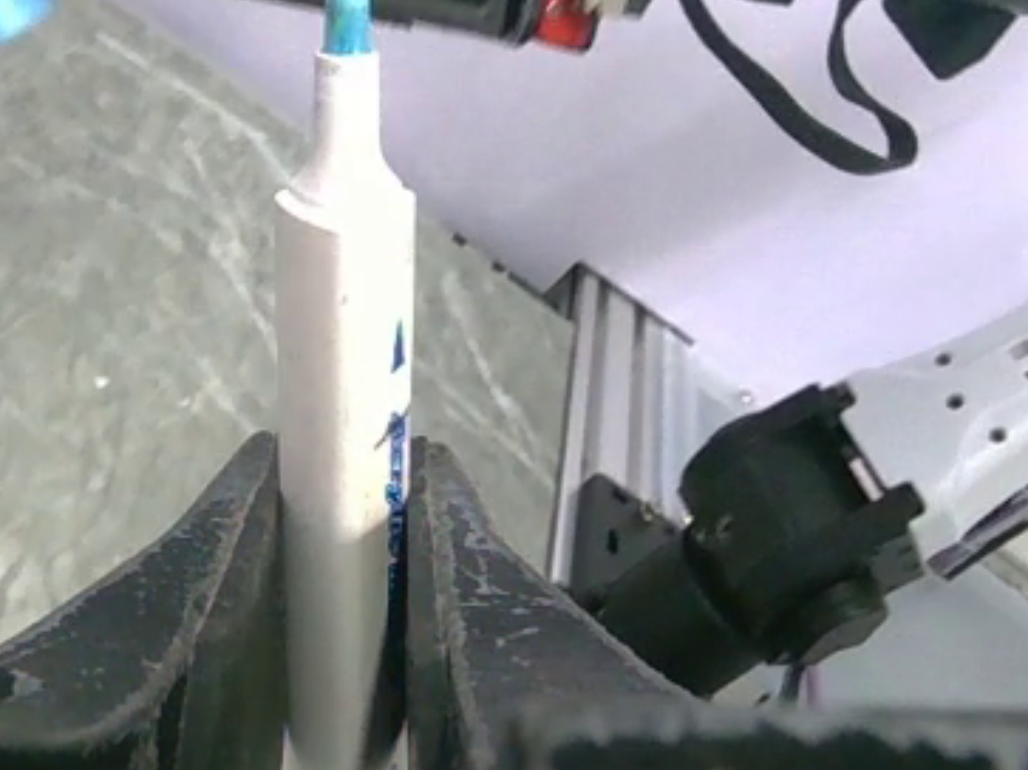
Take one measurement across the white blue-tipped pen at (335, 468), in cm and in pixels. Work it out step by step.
True size ~ 1.2 cm
Endpoints: (281, 468), (406, 468)
Size in pixels = 406 - 281 = 125 px
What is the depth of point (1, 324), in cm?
45.9
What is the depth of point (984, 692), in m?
0.720
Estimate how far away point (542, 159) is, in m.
0.737
